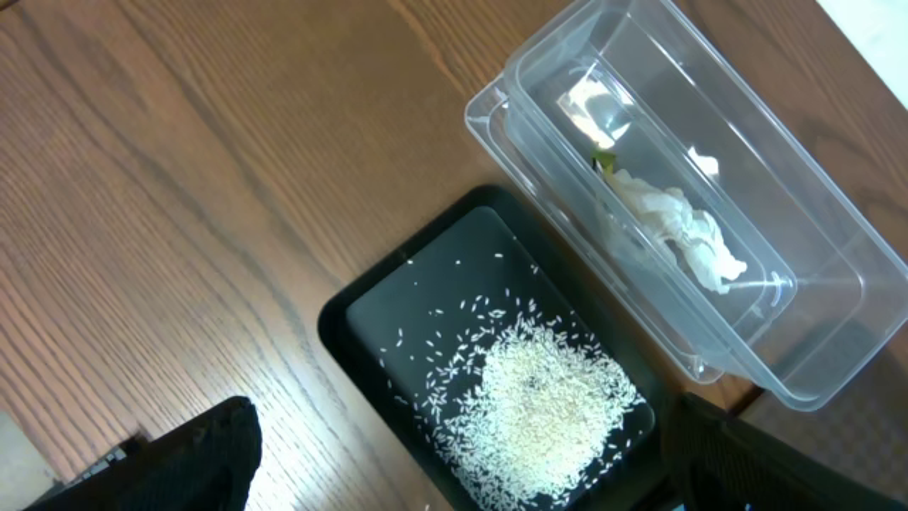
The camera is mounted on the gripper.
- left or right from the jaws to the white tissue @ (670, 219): right
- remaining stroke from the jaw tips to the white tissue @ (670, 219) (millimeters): 263
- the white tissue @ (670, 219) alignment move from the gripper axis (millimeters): right: 166, down: 59
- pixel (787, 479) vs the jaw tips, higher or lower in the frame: lower
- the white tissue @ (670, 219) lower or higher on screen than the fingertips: higher
